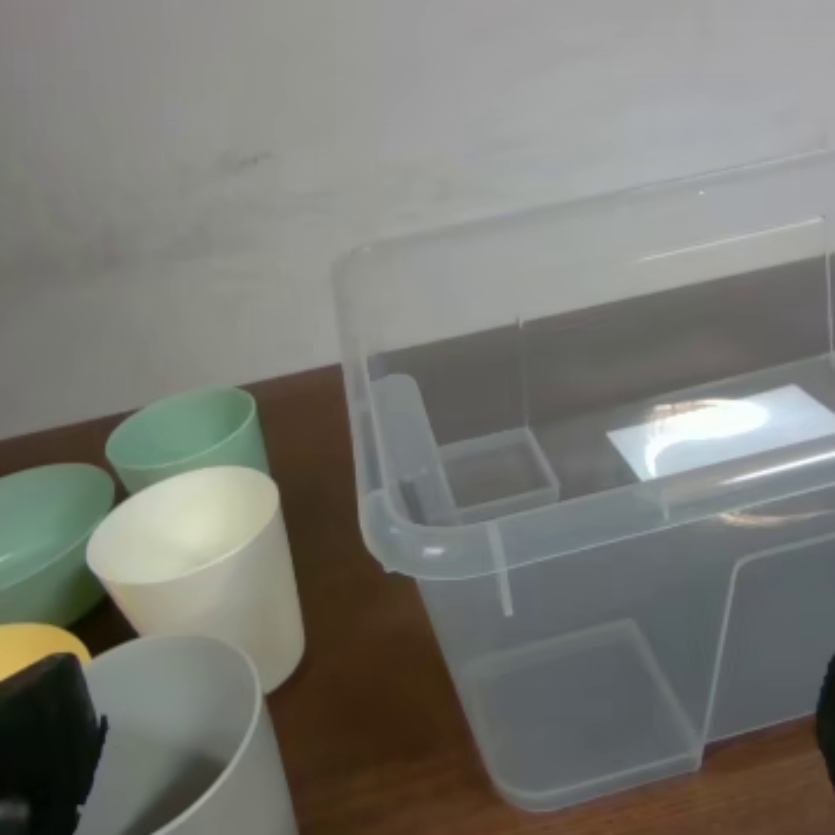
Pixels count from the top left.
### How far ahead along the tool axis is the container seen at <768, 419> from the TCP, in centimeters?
Roughly 33.0cm.

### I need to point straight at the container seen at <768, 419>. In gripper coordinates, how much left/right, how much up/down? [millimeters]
Shift 177mm right and 122mm down.

